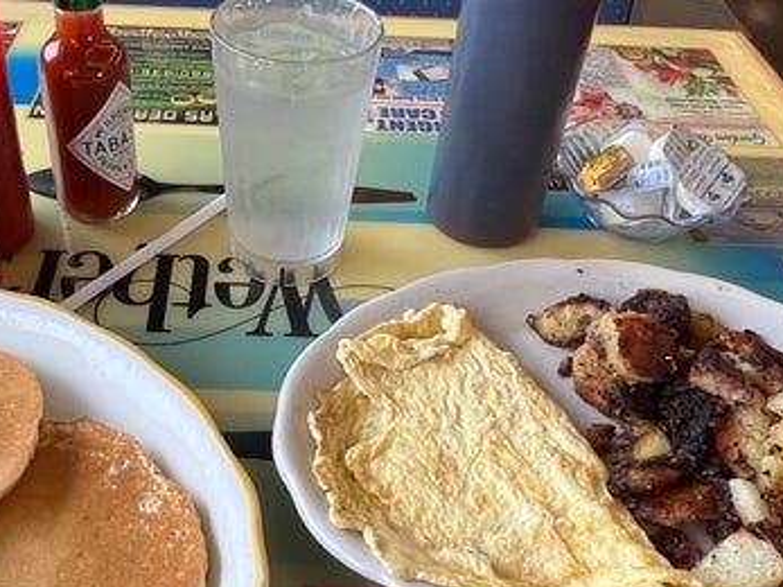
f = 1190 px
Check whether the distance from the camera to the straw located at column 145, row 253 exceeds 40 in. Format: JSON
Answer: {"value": false}
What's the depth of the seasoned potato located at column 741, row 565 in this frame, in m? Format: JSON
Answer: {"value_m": 0.438}
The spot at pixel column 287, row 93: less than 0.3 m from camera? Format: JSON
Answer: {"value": false}
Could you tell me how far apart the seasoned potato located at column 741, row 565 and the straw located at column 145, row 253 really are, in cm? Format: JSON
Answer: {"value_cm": 32.6}
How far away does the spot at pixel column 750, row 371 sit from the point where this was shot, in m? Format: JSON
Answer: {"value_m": 0.509}
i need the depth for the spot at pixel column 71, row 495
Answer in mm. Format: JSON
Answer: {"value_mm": 466}
